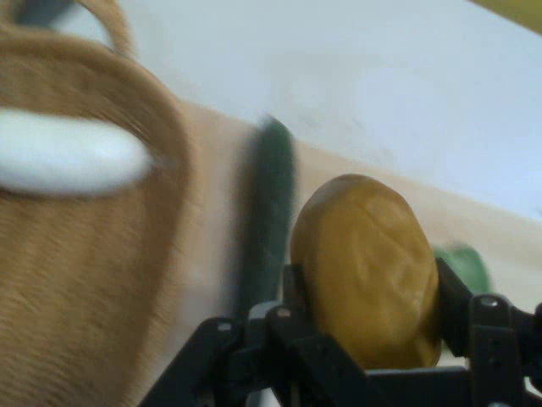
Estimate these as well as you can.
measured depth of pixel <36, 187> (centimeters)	35.9
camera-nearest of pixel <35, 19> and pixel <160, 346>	pixel <160, 346>
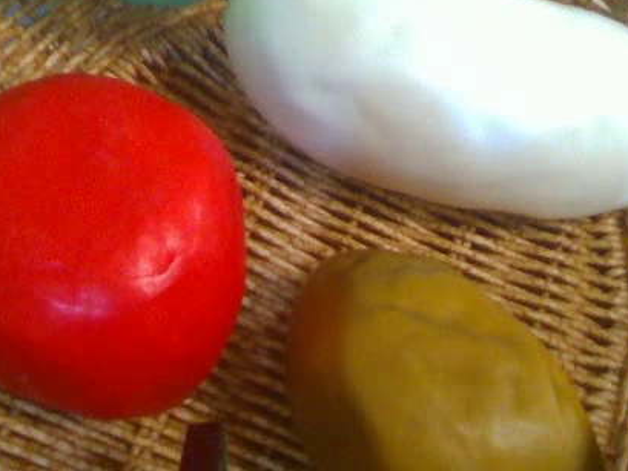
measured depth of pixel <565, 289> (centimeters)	26.8
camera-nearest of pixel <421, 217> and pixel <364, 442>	pixel <364, 442>
